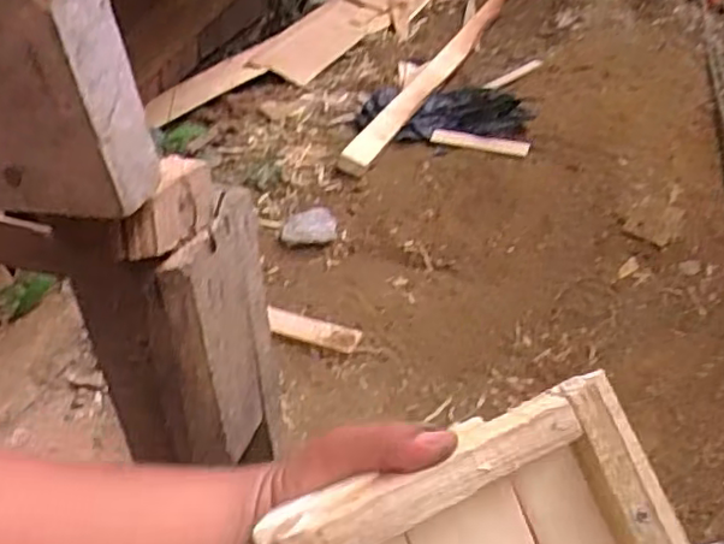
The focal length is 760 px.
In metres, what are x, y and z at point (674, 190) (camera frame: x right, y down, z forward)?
(0.490, -0.127, 1.201)

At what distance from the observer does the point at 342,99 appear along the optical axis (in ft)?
4.961

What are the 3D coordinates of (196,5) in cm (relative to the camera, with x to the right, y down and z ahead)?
(-31.0, -49.9, 143.3)

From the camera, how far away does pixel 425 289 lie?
1.037 metres

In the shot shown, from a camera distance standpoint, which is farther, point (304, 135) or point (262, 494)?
point (304, 135)

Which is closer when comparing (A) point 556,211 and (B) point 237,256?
(B) point 237,256

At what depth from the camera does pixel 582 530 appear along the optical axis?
36.0 centimetres

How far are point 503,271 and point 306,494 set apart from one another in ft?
2.399

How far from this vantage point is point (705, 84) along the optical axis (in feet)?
5.425

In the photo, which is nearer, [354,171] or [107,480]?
[107,480]

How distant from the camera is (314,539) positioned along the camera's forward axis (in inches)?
12.44

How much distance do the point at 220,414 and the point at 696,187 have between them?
0.970 metres

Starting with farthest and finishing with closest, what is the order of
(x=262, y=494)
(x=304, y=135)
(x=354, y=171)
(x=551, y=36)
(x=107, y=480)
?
(x=551, y=36)
(x=304, y=135)
(x=354, y=171)
(x=262, y=494)
(x=107, y=480)

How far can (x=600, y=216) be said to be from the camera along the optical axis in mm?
1113

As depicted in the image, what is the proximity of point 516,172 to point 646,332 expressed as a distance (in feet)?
1.182

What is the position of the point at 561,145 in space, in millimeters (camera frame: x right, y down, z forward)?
(326, -208, 1254)

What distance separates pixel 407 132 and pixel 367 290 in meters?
0.398

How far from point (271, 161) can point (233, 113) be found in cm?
23.5

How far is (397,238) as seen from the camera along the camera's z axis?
1.098m

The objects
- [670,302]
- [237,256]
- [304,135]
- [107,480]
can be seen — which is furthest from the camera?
[304,135]

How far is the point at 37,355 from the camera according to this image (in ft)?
2.937

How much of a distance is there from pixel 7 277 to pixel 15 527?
0.754 m

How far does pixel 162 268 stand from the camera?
1.498 ft
